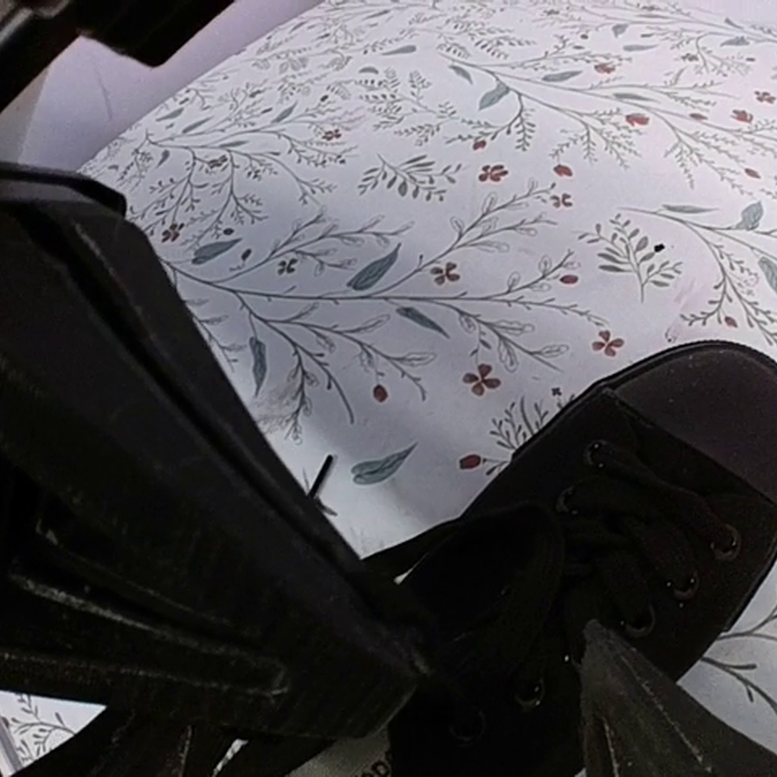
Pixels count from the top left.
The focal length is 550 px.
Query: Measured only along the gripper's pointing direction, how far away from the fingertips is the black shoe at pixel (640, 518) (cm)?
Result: 3.9 cm
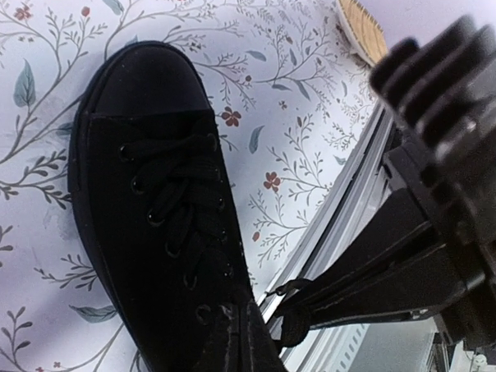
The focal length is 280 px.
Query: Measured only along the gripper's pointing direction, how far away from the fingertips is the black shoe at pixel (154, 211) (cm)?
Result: 3.9 cm
